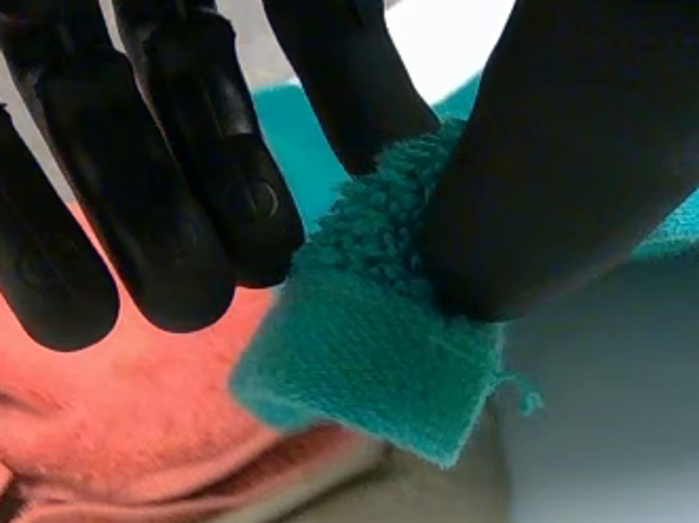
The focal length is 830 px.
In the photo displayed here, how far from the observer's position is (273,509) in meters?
0.230

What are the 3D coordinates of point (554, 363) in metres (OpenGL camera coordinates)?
(0.065, -0.033, -0.269)

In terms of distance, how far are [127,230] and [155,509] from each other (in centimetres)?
13.7

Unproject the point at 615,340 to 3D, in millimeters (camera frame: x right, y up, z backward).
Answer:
(83, -25, -267)

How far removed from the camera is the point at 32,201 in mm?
119

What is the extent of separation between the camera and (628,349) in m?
0.264

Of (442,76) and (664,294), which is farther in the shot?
(442,76)

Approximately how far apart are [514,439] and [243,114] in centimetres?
15.8

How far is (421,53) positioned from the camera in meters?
0.593

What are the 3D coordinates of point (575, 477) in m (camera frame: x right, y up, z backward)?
(0.065, -0.063, -0.240)

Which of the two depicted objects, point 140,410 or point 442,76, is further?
point 442,76

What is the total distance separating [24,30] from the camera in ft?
0.395

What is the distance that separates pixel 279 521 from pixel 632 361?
118 mm

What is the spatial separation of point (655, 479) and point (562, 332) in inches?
2.39

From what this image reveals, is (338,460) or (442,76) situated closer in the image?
(338,460)

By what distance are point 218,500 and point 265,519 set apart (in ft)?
0.048

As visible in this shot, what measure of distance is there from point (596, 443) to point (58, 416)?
16.6 centimetres

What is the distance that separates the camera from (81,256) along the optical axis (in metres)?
0.120

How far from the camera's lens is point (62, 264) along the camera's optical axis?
118 millimetres

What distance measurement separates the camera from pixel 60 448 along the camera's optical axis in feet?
0.807

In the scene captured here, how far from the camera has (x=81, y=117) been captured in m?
0.121
